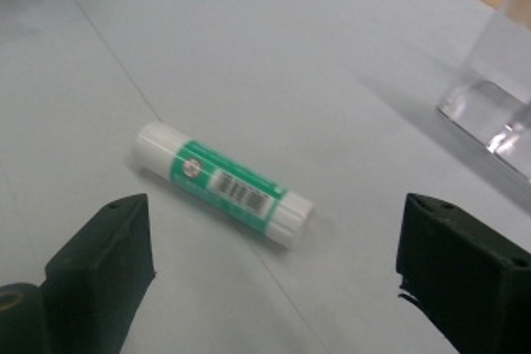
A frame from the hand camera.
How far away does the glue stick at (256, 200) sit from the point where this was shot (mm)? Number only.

172

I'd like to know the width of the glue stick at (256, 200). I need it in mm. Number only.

23

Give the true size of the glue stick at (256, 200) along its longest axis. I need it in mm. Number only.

94

